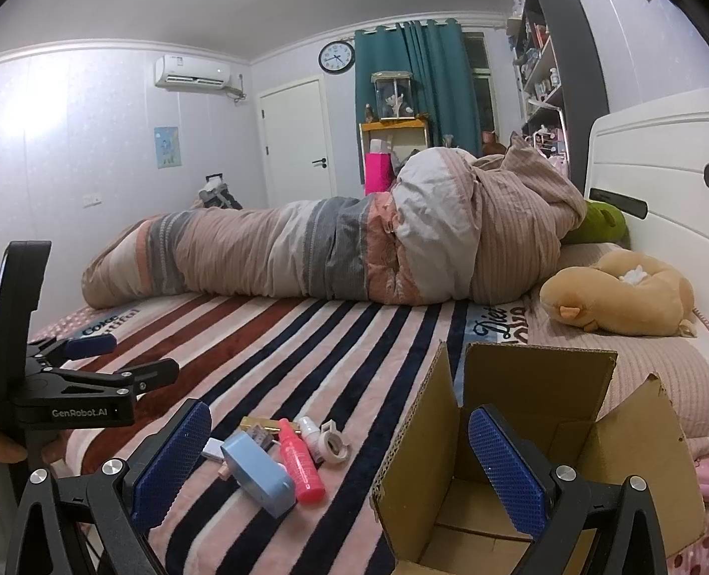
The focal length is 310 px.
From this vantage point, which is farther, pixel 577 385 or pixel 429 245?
pixel 429 245

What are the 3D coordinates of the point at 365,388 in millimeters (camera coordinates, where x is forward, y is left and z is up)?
(448, -18, -153)

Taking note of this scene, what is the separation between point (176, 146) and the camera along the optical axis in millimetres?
2320

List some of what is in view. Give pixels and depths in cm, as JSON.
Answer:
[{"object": "open box", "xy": [537, 425], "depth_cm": 21.5}]

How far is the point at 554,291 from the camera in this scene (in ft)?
1.392

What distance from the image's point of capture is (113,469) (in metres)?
0.055

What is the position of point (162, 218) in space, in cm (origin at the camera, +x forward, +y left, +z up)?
(82.3, 60.0, 23.3)

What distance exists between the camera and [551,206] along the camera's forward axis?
56.7 cm

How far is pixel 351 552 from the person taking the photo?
207mm

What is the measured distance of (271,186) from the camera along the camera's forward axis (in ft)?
11.634

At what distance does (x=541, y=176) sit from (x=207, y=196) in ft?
8.185

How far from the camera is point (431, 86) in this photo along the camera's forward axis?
2.413 metres

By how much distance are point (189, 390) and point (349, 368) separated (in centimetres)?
28.0

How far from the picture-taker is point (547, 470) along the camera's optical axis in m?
0.065

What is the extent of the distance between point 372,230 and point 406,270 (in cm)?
11.6

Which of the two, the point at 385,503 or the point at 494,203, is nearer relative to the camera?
the point at 385,503

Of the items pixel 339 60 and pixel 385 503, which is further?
pixel 339 60

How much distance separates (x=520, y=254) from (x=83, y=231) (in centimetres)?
260.6
